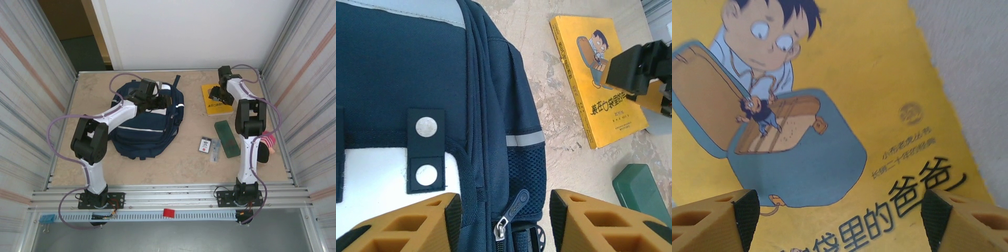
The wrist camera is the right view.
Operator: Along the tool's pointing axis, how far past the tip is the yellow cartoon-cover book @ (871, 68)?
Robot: 1.9 cm
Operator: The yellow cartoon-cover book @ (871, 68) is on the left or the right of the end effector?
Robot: Right
